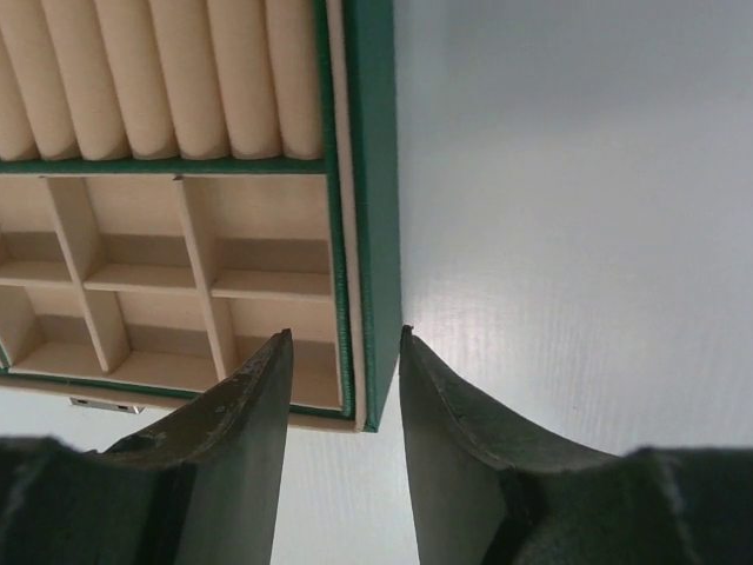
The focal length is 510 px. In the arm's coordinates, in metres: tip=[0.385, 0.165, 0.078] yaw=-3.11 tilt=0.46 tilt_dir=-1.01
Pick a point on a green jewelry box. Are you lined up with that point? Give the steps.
Green jewelry box: pixel (122, 158)
Going straight down, the gripper lands at: (350, 328)
Gap right in the picture ≈ -0.071 m
Gap up in the picture ≈ 0.046 m
Picture right, in the arm's axes = (cos(yaw), sin(yaw)) = (cos(-3.11), sin(-3.11)) = (-1.000, -0.032)
Picture up, in the arm's axes = (-sin(yaw), cos(yaw)) = (0.032, -1.000)
Move = gap right · picture right + gap up · picture up = -0.071 · (-1.000, -0.032) + 0.046 · (0.032, -1.000) = (0.072, -0.044) m
New position = tip + move = (0.385, 0.165) + (0.072, -0.044) = (0.457, 0.121) m
Length of the move = √(0.072² + (-0.044)²) = 0.084 m
Lined up (within 0.02 m)? 0.084 ≥ 0.02, so no
